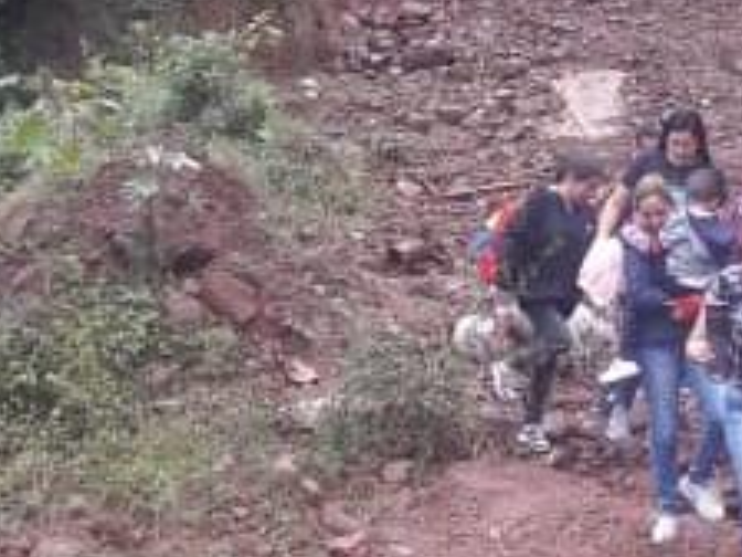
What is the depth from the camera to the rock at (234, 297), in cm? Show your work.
Edges: (201, 274), (259, 318)
Physical size across the line of sight ≈ 31.0 cm
Size in the image = √((259 - 201)² + (318 - 274)²) = 73 px
Focal length ≈ 1980 px
Depth = focal length × physical size / size in the image = 1980 × 31.0 / 73 = 840.8 cm
